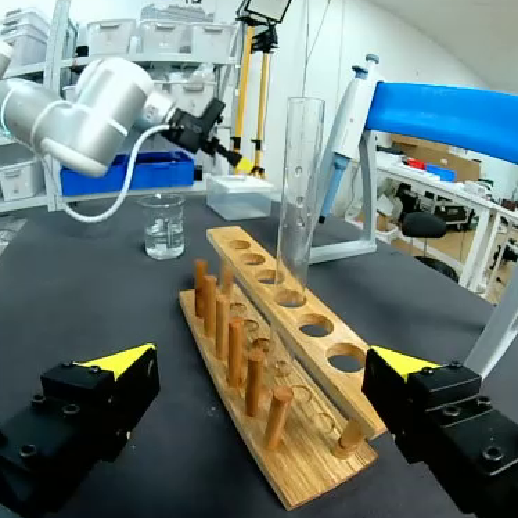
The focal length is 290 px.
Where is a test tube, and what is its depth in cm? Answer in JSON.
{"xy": [299, 208], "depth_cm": 16.6}
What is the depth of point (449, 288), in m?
0.375
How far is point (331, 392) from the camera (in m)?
0.127
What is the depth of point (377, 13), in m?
2.353
